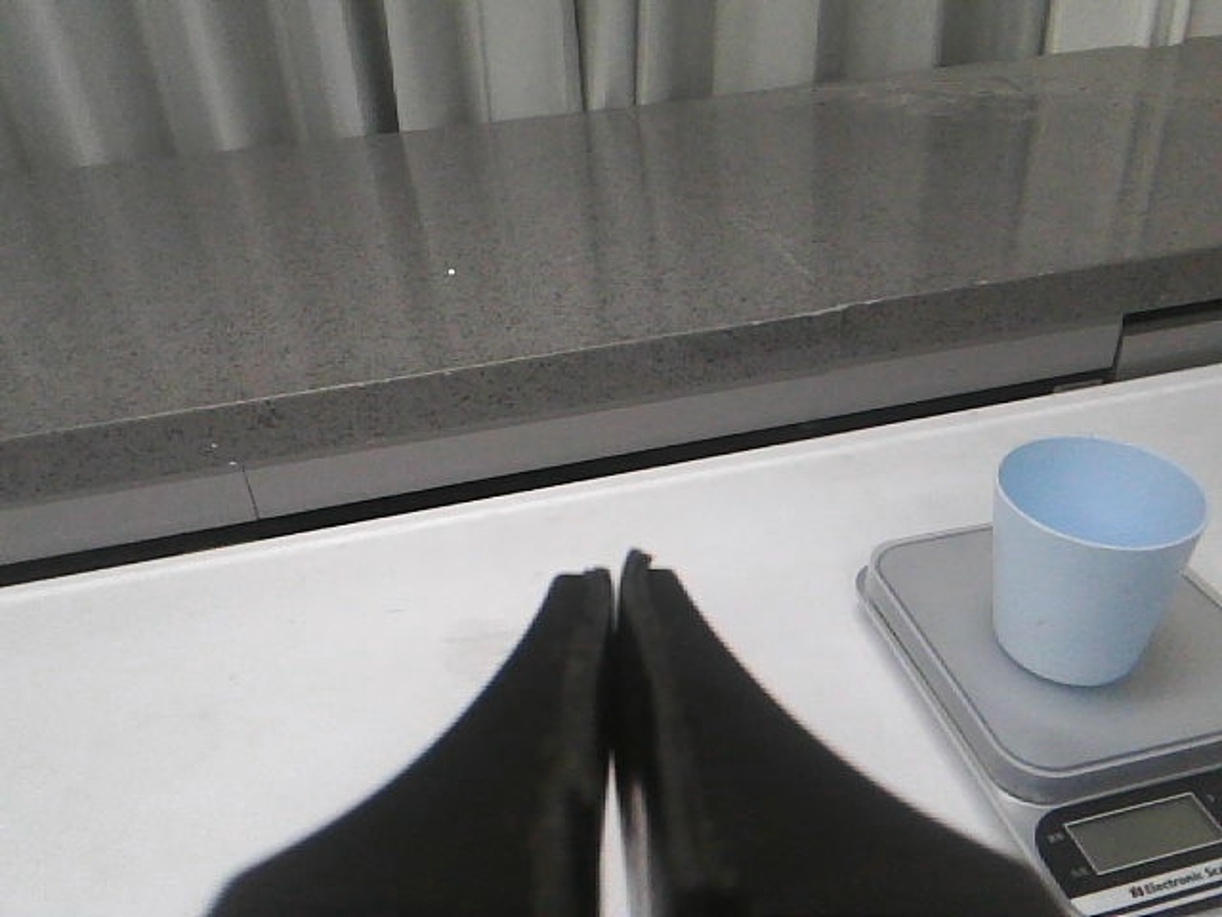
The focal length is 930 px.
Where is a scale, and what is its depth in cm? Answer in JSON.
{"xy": [1100, 778], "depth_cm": 35.9}
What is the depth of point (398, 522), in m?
0.578
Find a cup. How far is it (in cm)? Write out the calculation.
Pixel: (1096, 516)
Edge pixels: (1023, 665), (1126, 443)
Span in the image = √((1126 - 1023)² + (665 - 443)²) = 245 px
Real span ≈ 10.0 cm
Distance from the camera = focal length × real span / span in the image = 930 × 10.0 / 245 = 38.0 cm
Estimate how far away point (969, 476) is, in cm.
58.4
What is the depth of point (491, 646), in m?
0.480
